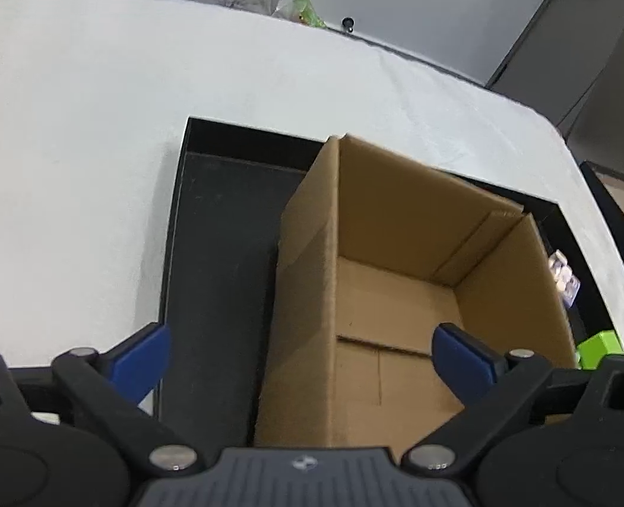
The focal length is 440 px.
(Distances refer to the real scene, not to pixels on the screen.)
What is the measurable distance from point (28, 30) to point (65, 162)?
22.0 centimetres

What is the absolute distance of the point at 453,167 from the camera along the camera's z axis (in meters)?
0.47

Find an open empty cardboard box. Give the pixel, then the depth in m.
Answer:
(402,295), 0.319 m

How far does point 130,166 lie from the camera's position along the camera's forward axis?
12.41 inches

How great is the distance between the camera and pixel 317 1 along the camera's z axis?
1355mm

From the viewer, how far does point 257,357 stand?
10.38 inches

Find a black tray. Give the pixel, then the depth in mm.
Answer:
(219,236), 307 mm

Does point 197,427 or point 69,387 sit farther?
point 197,427

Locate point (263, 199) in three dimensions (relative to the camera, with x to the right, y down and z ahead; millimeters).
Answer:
(-38, -42, 343)

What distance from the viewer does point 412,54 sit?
5.065 feet

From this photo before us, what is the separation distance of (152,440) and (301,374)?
0.375ft

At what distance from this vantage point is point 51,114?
31.5 centimetres

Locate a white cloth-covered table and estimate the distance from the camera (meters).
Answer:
(10, 136), 0.287 meters

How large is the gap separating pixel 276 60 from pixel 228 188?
0.717 ft

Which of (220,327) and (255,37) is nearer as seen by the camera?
(220,327)

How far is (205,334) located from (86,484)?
214 mm

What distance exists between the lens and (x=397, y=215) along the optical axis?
0.955 feet

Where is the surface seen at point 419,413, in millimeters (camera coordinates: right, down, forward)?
(69, 103, 265)

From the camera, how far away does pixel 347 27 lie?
1.43 metres

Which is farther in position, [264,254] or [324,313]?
[264,254]
